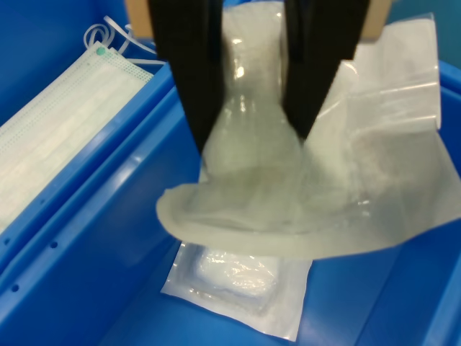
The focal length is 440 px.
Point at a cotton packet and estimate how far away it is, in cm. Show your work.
Pixel: (256, 291)
Opposite edges: (169, 274), (302, 301)
Span in pixels = √((302 − 169)² + (301 − 274)²) = 136 px
True span ≈ 8.1 cm
Depth = focal length × true span ÷ span in pixels = 440 × 8.1 ÷ 136 = 26.2 cm
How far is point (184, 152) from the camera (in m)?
0.219
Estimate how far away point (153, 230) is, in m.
0.238
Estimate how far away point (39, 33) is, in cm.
31.3
